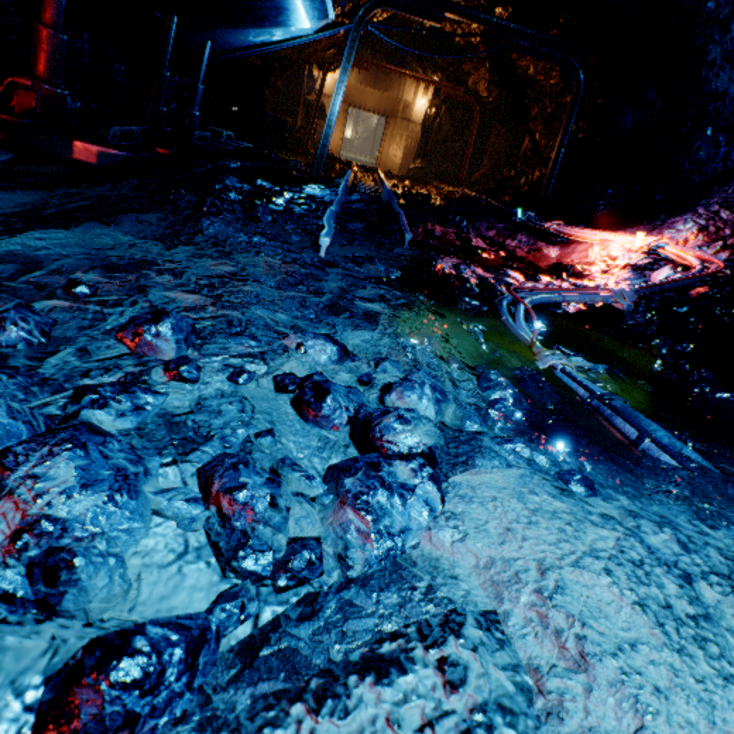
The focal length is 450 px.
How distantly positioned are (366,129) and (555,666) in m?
56.2

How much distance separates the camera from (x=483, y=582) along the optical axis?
1025 mm

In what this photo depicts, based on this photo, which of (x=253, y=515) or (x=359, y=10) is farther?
(x=359, y=10)

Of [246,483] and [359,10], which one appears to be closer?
[246,483]

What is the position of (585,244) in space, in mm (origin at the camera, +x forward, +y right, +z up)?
(6199, 2904, 1609)

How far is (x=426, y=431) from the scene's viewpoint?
147 cm

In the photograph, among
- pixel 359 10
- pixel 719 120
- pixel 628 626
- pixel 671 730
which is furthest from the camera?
pixel 359 10

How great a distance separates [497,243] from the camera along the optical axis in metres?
6.93

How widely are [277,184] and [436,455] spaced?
6.94 metres

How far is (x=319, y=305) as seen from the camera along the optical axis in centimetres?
250

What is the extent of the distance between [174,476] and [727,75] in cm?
890

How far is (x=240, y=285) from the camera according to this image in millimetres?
2402

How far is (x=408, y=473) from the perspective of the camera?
128 cm

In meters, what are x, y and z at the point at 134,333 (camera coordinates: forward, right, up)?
(1.52, -0.78, 0.11)

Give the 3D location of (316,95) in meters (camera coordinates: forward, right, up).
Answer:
(18.50, -2.00, 10.64)

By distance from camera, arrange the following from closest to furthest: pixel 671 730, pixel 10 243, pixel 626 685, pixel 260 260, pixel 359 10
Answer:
pixel 671 730 < pixel 626 685 < pixel 10 243 < pixel 260 260 < pixel 359 10

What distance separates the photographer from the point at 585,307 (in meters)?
3.99

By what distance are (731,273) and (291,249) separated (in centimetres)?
438

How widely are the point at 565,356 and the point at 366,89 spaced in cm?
2141

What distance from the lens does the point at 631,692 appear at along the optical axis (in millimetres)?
808

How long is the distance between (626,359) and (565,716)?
3.16m

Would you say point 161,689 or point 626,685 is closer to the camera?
point 161,689

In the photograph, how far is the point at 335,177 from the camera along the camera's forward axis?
483 inches
